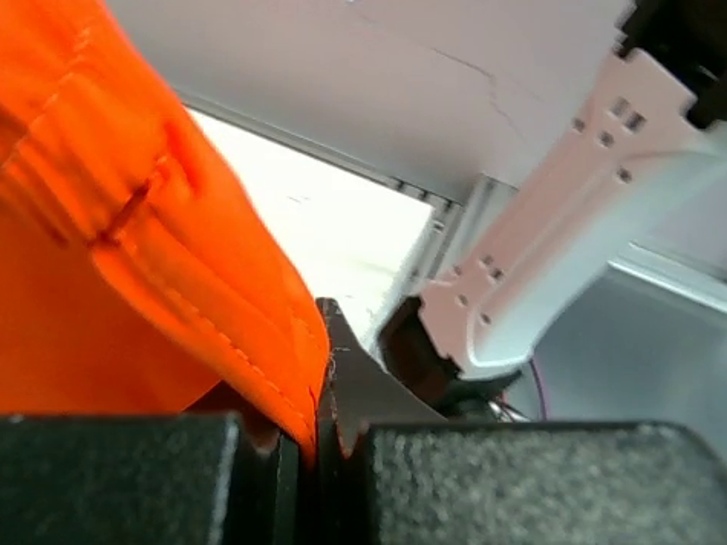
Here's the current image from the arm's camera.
The point at column 525, row 17 is how far from the point at column 121, row 60 (cm)? Roughly is fine.
Answer: 53 cm
The point at column 606, row 35 is how far from the point at column 11, row 429 (cm)? Roughly is fine.
Answer: 58 cm
The point at column 720, row 417 is how far from the point at column 586, row 440 (cm)? Roughly is fine.
Answer: 60 cm
From the camera's viewpoint, is the point at column 606, row 35 closer in than the point at column 586, row 440?
Answer: No
the depth at the point at column 525, row 17 (cm)? Roughly is fine.
Answer: 54 cm
